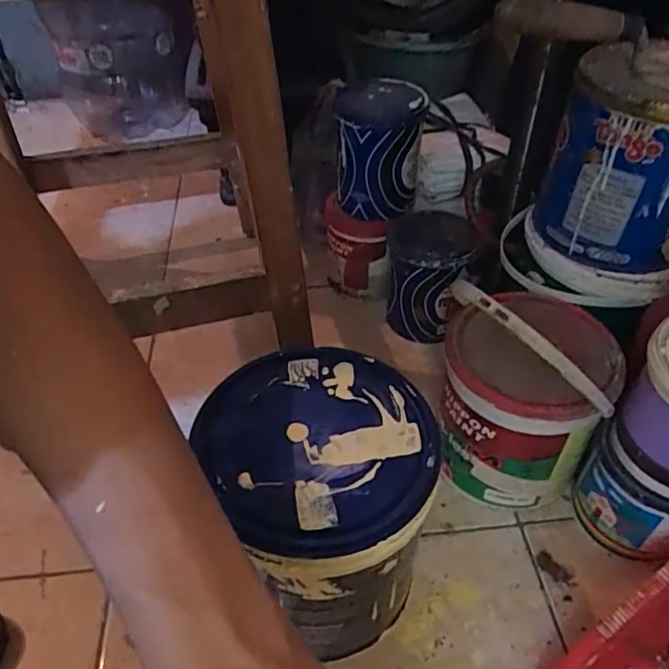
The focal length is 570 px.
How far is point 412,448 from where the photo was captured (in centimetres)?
40.2

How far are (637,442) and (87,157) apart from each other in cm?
73.5

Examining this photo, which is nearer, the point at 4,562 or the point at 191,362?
the point at 4,562

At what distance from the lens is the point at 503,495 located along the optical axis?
563 mm

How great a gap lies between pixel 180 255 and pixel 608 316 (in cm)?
61.4

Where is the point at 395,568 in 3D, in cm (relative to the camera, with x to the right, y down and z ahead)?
(4.3, 16.6, 40.8)

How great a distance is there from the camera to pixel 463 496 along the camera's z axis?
585 millimetres

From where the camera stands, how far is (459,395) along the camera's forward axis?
51.2 cm

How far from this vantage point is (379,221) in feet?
2.353

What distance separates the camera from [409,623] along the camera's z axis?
503mm

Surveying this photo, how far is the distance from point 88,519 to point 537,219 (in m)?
0.502

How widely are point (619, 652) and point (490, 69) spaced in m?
0.908

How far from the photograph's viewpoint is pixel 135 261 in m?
0.885

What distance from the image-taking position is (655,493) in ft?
1.523

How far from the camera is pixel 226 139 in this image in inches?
30.37

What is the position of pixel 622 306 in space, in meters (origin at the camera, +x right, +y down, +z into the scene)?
(0.272, -0.027, 0.542)

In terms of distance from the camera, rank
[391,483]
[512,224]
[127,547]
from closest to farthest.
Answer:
[127,547], [391,483], [512,224]

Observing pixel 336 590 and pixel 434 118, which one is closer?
pixel 336 590

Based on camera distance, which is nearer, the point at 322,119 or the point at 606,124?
the point at 606,124

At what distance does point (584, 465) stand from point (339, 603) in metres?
0.281

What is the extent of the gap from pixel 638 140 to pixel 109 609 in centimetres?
60.1

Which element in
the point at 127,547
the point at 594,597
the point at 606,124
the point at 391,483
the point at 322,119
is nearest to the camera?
the point at 127,547

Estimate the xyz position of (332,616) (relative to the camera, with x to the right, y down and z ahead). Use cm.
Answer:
(-0.2, 20.5, 41.8)
